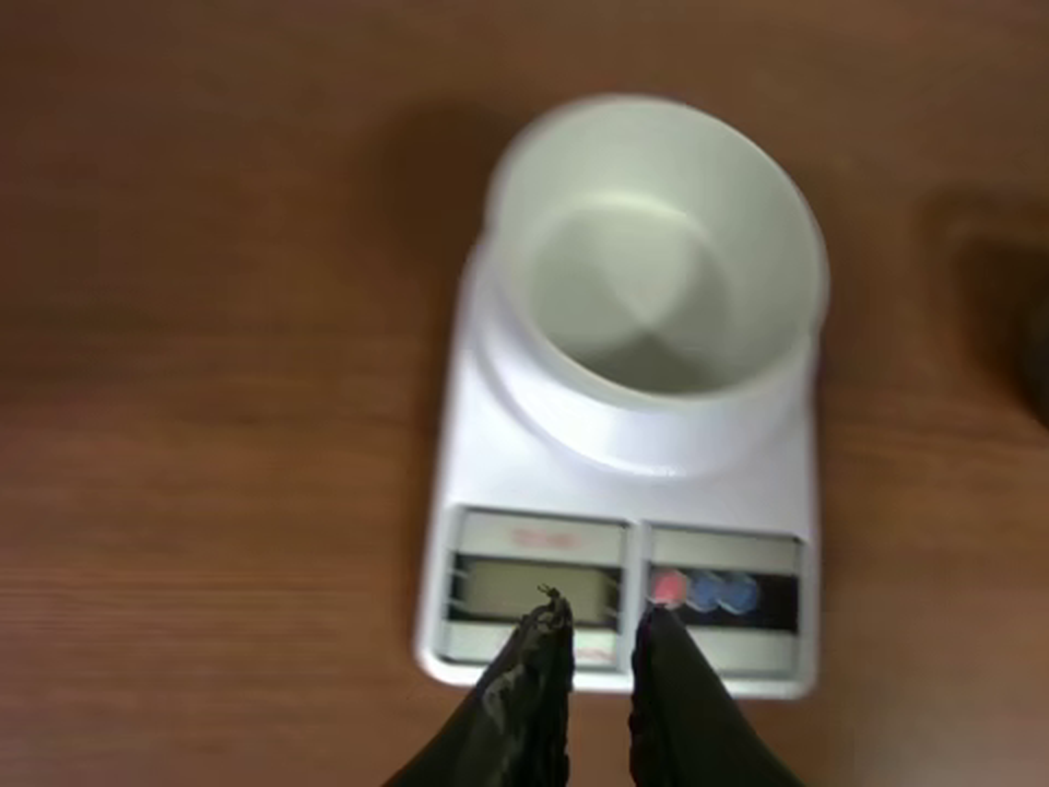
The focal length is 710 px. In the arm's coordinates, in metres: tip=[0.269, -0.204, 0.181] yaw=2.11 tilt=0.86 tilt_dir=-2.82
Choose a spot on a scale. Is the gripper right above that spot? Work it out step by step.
Scale: pixel (623, 495)
Going straight down, the gripper lands at: (492, 663)
Error right in the image ≈ 0.044 m
Error up in the image ≈ 0.062 m
Image right, in the arm's axes = (cos(yaw), sin(yaw)) = (cos(2.11), sin(2.11)) = (-0.513, 0.858)
Image up, in the arm's axes = (-sin(yaw), cos(yaw)) = (-0.858, -0.513)
Move = error right × image right + error up × image up = 0.044 × (-0.513, 0.858) + 0.062 × (-0.858, -0.513) = (-0.076, 0.006) m
Goal = tip + move = (0.269, -0.204) + (-0.076, 0.006) = (0.193, -0.198) m
Distance to move = √((-0.076)² + 0.006²) = 0.076 m
Lined up (within 0.02 m)? 0.076 ≥ 0.02, so no
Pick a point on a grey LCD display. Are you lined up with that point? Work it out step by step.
Grey LCD display: pixel (501, 582)
Going straight down, the gripper lands at: (492, 663)
Error right in the image ≈ -0.001 m
Error up in the image ≈ 0.028 m
Image right, in the arm's axes = (cos(yaw), sin(yaw)) = (cos(2.11), sin(2.11)) = (-0.513, 0.858)
Image up, in the arm's axes = (-sin(yaw), cos(yaw)) = (-0.858, -0.513)
Move = error right × image right + error up × image up = -0.001 × (-0.513, 0.858) + 0.028 × (-0.858, -0.513) = (-0.024, -0.015) m
Goal = tip + move = (0.269, -0.204) + (-0.024, -0.015) = (0.245, -0.219) m
Distance to move = √((-0.024)² + (-0.015)²) = 0.028 m
Lined up (within 0.02 m)? 0.028 ≥ 0.02, so no
